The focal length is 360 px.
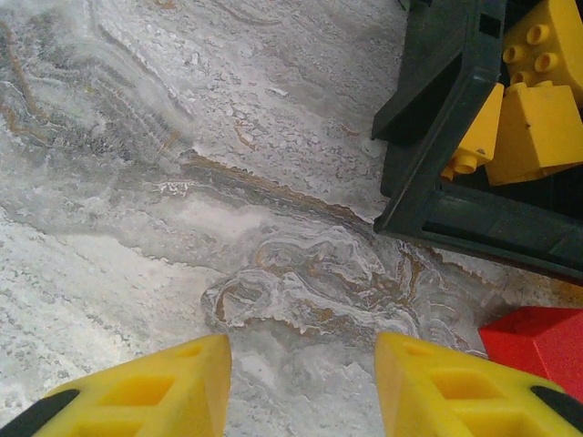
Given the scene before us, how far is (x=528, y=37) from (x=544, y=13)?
1.2 cm

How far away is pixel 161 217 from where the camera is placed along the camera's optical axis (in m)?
0.15

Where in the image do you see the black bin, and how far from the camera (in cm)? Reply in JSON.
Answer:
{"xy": [437, 137], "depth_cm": 11.4}

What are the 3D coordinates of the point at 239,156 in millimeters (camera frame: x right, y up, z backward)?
(-26, 29, -163)

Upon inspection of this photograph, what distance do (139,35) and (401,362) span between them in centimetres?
17.3

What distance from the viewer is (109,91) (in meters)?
0.15

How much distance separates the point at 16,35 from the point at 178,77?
0.07 metres

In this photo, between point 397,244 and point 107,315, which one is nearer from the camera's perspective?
point 107,315

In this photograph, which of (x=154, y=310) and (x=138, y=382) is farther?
(x=154, y=310)

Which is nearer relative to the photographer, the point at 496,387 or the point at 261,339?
the point at 496,387

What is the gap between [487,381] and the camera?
0.07m

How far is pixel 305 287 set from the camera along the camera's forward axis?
0.16 m

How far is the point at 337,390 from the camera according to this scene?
15.3 cm

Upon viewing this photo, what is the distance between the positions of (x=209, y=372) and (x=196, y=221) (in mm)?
88

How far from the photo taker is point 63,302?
0.446 ft

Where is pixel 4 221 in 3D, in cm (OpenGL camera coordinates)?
(-11.3, -0.1, -13.7)

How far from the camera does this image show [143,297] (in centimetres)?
14.3

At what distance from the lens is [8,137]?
0.468 feet

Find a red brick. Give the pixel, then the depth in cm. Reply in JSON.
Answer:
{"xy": [537, 342], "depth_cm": 14.3}
